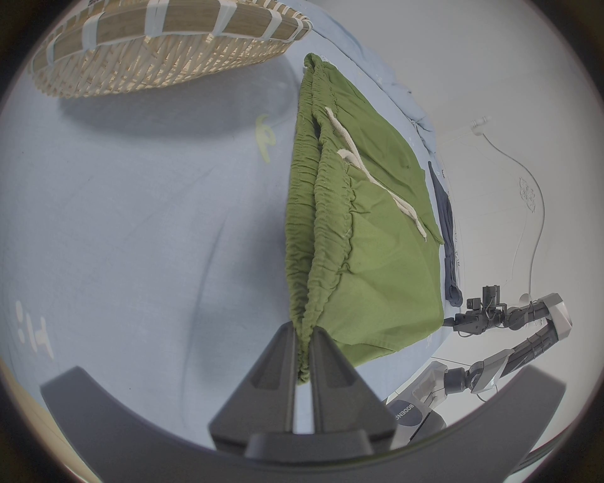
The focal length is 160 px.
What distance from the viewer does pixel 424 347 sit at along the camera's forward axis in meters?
0.281

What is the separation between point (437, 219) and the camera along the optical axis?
0.491 meters

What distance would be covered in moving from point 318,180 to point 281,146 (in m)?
0.058

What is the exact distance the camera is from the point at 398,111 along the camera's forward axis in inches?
19.80

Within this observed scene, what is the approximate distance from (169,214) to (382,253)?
0.490 ft

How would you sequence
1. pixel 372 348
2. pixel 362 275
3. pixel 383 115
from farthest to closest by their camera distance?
pixel 383 115 > pixel 372 348 > pixel 362 275

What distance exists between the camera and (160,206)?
2.96 inches

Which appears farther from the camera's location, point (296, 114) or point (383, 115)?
point (383, 115)

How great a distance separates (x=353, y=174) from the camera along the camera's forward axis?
0.127 meters

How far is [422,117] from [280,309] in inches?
42.17

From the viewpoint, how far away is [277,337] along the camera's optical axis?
7.4 centimetres

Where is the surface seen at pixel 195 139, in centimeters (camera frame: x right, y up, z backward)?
(-7.6, 7.2, -9.0)

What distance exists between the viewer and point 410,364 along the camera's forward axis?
228 mm

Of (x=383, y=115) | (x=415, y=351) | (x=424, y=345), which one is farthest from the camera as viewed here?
(x=383, y=115)

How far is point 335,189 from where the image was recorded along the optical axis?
10.6 centimetres

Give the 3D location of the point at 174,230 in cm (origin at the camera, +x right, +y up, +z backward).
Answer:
(-7.4, 0.7, -7.9)

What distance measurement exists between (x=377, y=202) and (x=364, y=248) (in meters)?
0.045

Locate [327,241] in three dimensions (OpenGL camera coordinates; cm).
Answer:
(1.4, 0.0, -9.5)

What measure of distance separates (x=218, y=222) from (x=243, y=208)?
0.020 metres

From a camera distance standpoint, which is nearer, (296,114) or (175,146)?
(175,146)

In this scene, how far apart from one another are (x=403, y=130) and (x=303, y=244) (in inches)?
24.54

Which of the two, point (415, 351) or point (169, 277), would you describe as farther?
point (415, 351)

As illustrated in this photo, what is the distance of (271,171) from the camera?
0.122 meters
